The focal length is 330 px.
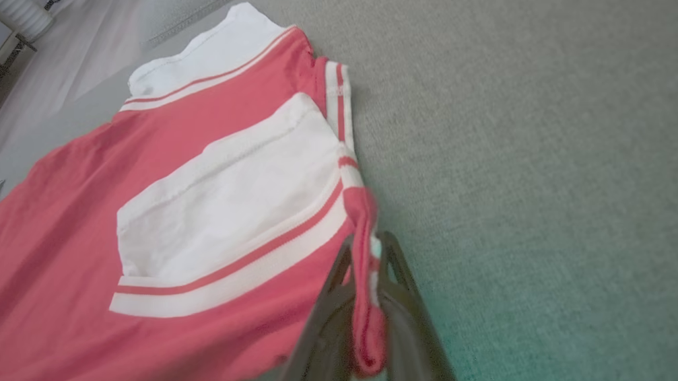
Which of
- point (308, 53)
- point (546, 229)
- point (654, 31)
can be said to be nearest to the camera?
point (546, 229)

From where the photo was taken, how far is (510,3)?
19.1 centimetres

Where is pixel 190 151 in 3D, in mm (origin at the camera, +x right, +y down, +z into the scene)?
(-93, -24, 217)

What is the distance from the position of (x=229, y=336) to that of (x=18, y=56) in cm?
365.7

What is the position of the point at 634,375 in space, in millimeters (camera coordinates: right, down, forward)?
(100, 62, 97)

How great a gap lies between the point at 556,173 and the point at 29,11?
3.705 meters

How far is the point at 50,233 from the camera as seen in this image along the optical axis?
0.770 feet

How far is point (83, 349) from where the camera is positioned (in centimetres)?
17.2

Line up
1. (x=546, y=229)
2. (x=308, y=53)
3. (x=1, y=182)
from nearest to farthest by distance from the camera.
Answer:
(x=546, y=229)
(x=308, y=53)
(x=1, y=182)

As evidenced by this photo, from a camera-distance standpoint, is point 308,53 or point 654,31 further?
point 308,53

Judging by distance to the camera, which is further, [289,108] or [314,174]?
[289,108]

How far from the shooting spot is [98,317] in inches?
7.30

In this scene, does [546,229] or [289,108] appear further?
[289,108]

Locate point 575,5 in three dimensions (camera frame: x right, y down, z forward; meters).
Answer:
(0.128, -0.101, 0.174)

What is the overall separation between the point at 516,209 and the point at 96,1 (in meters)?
3.244

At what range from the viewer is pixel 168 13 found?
53.9 cm

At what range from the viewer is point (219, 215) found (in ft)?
0.589

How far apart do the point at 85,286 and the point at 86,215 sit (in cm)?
5.6

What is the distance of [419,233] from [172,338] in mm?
122

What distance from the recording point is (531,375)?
109mm

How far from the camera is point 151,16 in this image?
1.836 feet

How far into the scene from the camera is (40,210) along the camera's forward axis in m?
0.260

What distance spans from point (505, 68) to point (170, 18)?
0.540m
